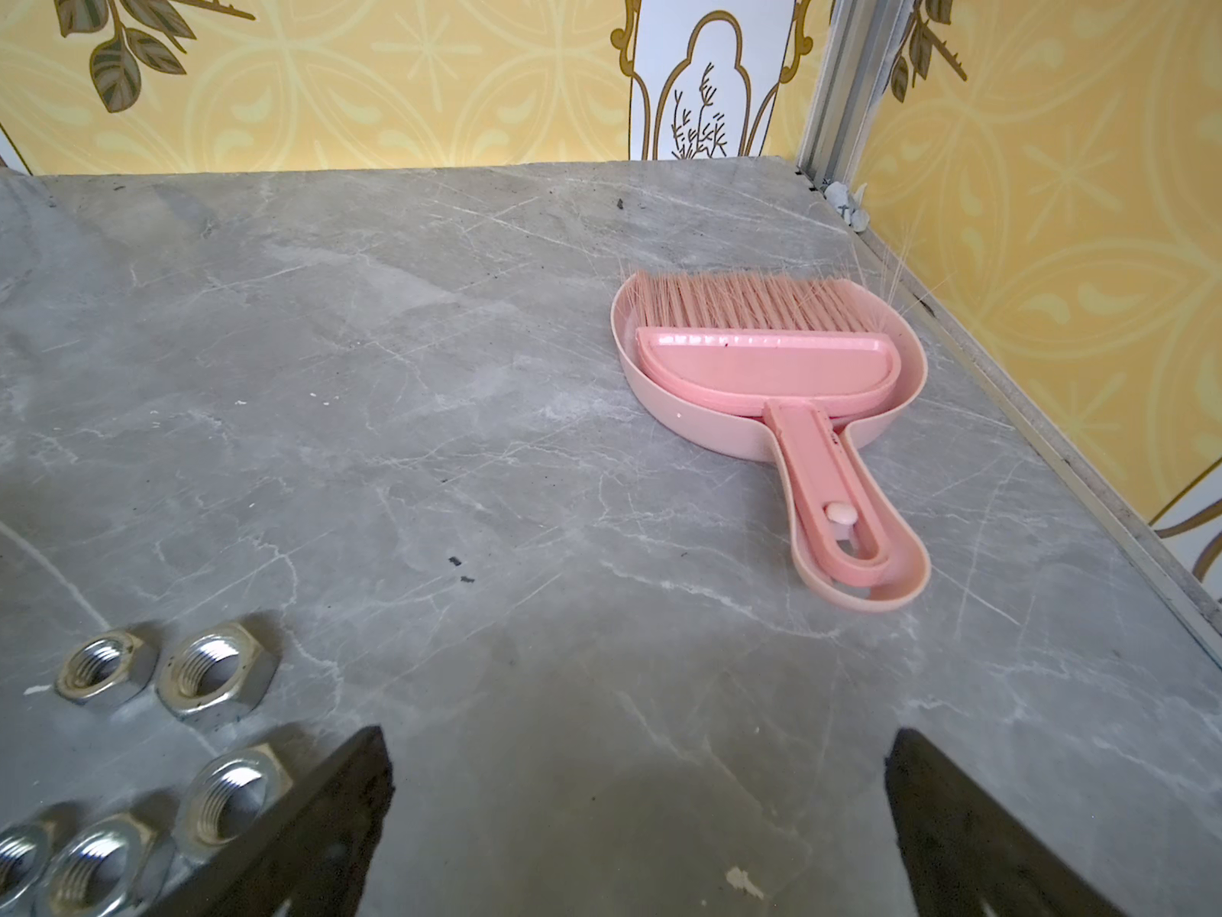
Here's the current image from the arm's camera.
In reality, the hex nut seen at <107, 670> is 0.9 in wide.
The camera sees the hex nut seen at <107, 670> at a depth of 6.1 in.
